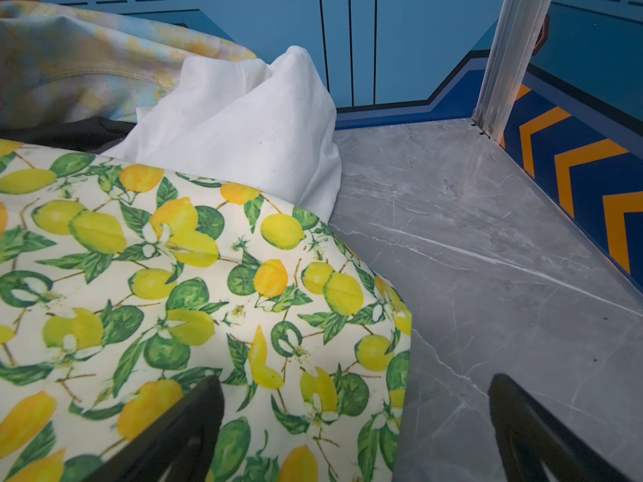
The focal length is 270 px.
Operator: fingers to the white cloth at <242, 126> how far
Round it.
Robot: about 18 cm
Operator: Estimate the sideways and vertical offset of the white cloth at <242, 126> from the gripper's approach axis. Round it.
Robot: 8 cm to the left, 6 cm up
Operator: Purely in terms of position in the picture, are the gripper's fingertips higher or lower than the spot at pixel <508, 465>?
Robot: higher
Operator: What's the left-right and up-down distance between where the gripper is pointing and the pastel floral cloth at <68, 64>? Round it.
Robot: 28 cm to the left, 11 cm up
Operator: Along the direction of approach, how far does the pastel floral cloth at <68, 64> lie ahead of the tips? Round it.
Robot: about 25 cm
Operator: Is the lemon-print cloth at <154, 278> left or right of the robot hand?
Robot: left
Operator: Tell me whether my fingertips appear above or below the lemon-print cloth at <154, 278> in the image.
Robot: below
